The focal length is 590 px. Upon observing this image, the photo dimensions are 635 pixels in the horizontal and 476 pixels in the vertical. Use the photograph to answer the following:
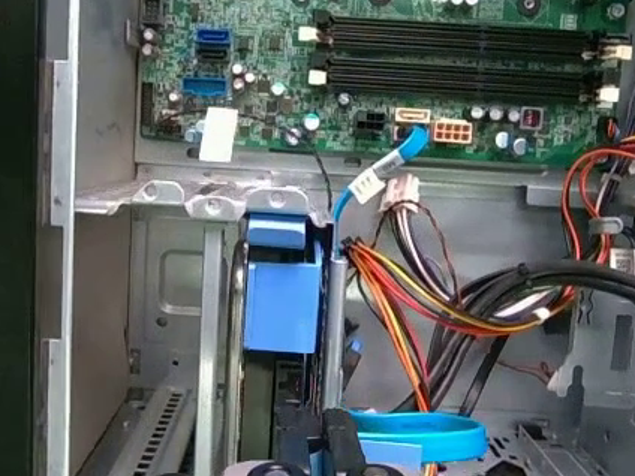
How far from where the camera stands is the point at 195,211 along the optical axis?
0.17m

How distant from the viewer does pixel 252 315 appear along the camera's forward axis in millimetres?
173

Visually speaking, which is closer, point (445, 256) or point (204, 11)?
point (204, 11)

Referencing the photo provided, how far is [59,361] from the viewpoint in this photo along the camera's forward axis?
6.43 inches

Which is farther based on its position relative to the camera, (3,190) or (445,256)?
(445,256)

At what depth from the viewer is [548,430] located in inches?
13.72

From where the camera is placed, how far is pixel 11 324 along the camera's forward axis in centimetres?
15.5

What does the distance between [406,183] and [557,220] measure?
0.291ft

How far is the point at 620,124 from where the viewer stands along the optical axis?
1.024ft

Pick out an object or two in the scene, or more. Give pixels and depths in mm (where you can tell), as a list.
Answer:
- flat blue cable [417,439]
- disk [285,304]: 173 mm

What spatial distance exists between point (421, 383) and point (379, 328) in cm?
7.1

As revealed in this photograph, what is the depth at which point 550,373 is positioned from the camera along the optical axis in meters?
0.34

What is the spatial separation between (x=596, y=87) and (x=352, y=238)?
141mm

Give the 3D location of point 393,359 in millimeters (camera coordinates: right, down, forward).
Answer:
(42, 68, 341)

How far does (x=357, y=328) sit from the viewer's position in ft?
1.10

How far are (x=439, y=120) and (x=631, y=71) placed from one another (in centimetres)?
10.7

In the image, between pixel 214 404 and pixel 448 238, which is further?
pixel 448 238

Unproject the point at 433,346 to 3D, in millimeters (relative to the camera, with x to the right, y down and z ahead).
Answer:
(54, 51, 286)
